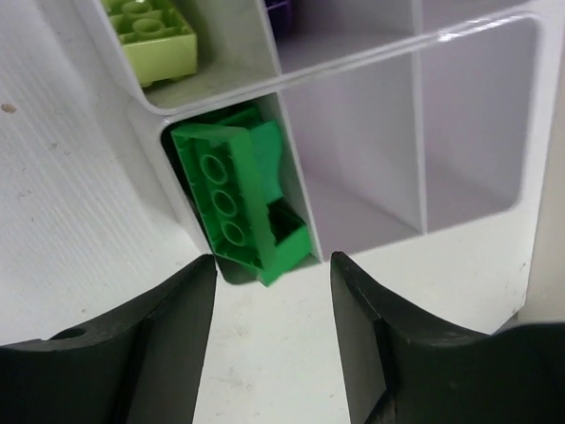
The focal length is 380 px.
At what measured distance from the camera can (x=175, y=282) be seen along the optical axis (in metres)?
0.109

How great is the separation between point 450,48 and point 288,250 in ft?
0.405

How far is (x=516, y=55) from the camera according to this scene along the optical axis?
155 millimetres

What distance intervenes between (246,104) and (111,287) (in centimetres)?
15.4

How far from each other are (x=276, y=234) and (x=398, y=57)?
9.4cm

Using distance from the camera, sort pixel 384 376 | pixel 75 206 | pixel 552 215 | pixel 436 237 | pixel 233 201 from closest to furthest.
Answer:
pixel 384 376 < pixel 233 201 < pixel 75 206 < pixel 436 237 < pixel 552 215

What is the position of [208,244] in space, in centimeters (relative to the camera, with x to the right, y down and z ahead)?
(-3.6, 1.6, 18.2)

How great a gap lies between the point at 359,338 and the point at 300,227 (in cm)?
9.7

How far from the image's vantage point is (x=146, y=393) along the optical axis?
2.90 inches

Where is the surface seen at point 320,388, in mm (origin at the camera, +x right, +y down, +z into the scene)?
(41, 191, 403)

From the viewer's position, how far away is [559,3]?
1.190 ft

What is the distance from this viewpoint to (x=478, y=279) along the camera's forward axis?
50.5cm

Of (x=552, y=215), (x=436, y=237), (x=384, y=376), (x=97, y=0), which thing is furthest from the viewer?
(x=552, y=215)

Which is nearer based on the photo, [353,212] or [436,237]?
[353,212]

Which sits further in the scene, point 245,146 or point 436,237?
point 436,237

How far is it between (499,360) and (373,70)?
5.91 inches

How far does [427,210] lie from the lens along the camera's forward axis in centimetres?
20.3

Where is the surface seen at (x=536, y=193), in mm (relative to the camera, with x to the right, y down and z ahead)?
(342, -25, 497)

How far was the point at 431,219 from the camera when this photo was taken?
0.198m

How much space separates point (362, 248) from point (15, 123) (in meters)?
0.181

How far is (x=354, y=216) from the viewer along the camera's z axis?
0.707 feet

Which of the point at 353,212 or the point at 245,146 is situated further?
the point at 353,212

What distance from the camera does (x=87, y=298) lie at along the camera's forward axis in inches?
9.11
